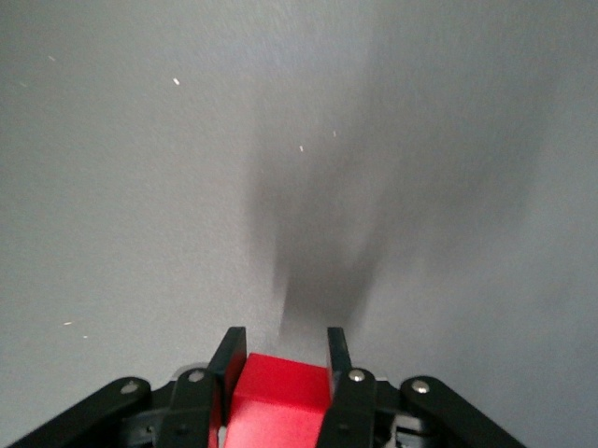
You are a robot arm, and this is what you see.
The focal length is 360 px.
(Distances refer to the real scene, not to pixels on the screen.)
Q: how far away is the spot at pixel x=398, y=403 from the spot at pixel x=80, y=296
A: roughly 17.9 cm
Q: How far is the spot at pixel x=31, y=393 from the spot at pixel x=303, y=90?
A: roughly 23.3 cm
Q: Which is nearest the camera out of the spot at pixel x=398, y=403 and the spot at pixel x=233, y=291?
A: the spot at pixel x=398, y=403
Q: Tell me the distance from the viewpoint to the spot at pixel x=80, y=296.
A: roughly 20.0 cm
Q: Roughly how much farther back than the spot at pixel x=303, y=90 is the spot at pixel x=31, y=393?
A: roughly 3.3 cm
